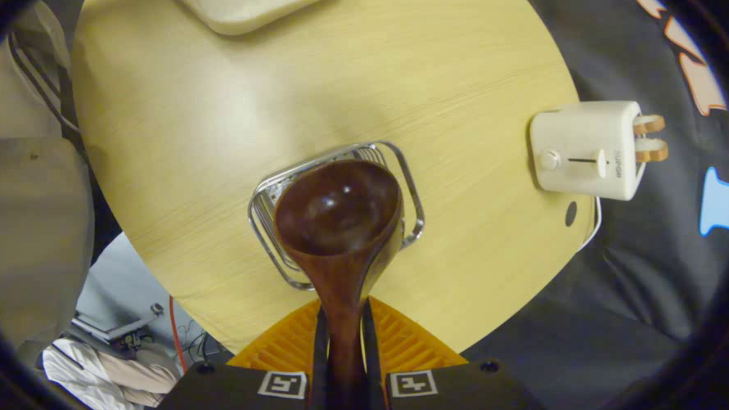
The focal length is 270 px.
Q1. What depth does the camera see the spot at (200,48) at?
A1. 16.6 centimeters

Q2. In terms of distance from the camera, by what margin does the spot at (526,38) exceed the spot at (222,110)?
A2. 10.1 centimeters

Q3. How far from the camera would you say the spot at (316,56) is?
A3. 20.8 centimeters

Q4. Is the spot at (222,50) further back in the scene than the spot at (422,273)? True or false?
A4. false

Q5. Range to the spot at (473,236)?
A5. 32.1 centimeters

